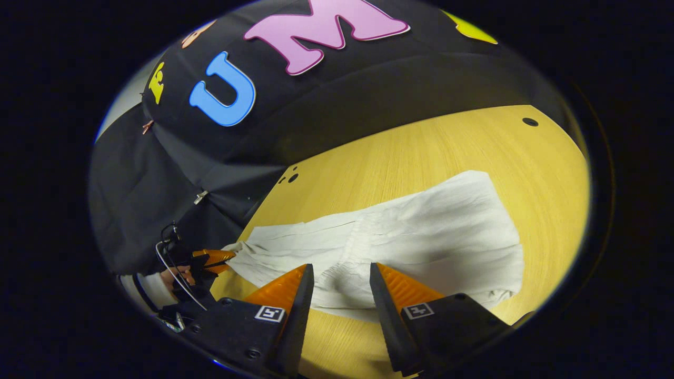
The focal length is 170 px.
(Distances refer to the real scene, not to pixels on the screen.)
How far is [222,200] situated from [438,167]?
1.041m

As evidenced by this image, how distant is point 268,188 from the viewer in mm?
869

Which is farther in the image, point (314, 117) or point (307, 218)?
point (314, 117)

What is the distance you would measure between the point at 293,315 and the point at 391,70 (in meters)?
0.535

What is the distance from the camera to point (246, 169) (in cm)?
77.1

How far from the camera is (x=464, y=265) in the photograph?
130 mm

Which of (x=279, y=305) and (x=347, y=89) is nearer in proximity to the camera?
(x=279, y=305)

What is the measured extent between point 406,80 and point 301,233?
520 millimetres

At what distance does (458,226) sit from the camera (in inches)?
6.73

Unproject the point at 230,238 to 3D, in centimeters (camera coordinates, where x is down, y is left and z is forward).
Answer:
(30.3, 63.9, 82.7)

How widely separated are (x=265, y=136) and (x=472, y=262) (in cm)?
72.0

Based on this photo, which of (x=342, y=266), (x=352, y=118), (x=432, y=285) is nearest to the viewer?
(x=432, y=285)

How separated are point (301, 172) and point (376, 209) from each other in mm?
438

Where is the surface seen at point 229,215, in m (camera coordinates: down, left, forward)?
(0.151, 0.669, 0.875)

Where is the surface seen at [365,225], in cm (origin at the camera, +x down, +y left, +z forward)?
(5.8, -4.4, 26.6)

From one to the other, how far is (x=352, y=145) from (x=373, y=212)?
1.222ft

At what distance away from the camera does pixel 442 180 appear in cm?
26.3

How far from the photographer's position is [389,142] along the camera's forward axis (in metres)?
0.456

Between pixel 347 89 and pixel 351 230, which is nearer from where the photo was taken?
pixel 351 230

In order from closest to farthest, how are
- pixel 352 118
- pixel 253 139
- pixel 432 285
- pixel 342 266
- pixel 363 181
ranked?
pixel 432 285, pixel 342 266, pixel 363 181, pixel 352 118, pixel 253 139

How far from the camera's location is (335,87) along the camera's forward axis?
0.391 m

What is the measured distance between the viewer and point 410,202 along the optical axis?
9.56 inches

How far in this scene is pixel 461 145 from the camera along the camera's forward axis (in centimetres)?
28.9
